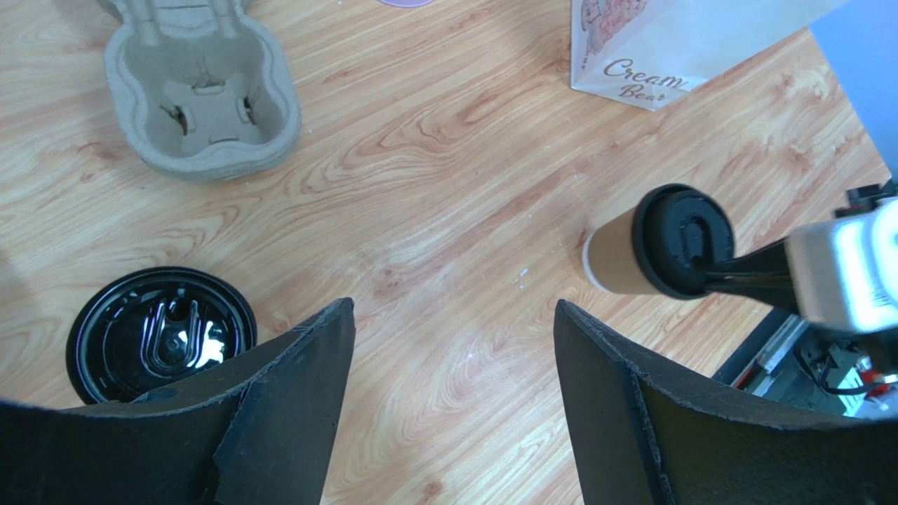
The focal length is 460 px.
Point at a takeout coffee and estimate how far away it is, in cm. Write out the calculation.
Pixel: (614, 252)
Opposite edges: (610, 290), (723, 211)
Apparent size = √((723 − 610)² + (290 − 211)²) = 138 px
Actual size ≈ 10.7 cm
Distance from the camera = focal length × actual size / apparent size = 460 × 10.7 / 138 = 35.7 cm
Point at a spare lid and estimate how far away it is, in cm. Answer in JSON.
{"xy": [161, 334], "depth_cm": 24.9}
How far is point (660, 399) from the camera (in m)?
0.074
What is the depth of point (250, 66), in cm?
32.0
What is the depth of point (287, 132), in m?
0.301
